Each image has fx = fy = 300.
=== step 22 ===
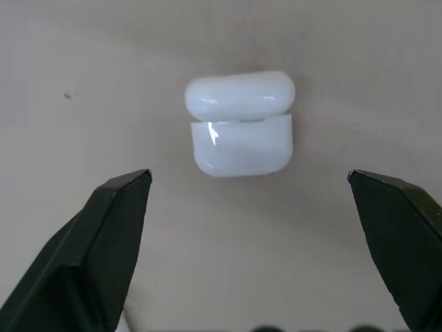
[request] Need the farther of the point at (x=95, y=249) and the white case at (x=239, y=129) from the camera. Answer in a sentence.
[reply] The white case at (x=239, y=129) lies farther out.
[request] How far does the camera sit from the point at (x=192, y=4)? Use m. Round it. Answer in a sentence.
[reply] The point at (x=192, y=4) sits about 0.14 m away.
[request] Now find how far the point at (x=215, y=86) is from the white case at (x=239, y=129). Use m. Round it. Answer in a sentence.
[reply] It comes to 0.02 m.
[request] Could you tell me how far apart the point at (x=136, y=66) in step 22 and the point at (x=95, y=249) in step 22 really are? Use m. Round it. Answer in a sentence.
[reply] I'd say 0.11 m.
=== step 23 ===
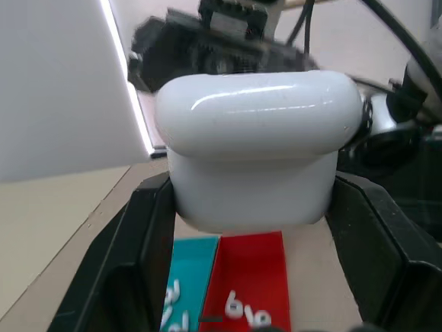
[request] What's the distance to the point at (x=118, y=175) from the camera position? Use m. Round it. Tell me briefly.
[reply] Maybe 0.65 m.
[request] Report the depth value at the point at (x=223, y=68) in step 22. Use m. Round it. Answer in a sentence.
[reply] I'd say 0.14 m.
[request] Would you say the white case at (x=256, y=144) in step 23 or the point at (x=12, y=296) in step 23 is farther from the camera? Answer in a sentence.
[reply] I think the point at (x=12, y=296) in step 23.
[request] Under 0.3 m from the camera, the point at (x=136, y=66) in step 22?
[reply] yes
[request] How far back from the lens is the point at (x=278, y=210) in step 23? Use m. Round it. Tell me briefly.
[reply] Approximately 0.09 m.
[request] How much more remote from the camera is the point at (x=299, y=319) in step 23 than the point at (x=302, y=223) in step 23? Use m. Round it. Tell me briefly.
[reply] About 0.16 m.
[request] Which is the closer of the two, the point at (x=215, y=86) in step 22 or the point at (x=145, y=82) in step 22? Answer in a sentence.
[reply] The point at (x=215, y=86) in step 22 is nearer.
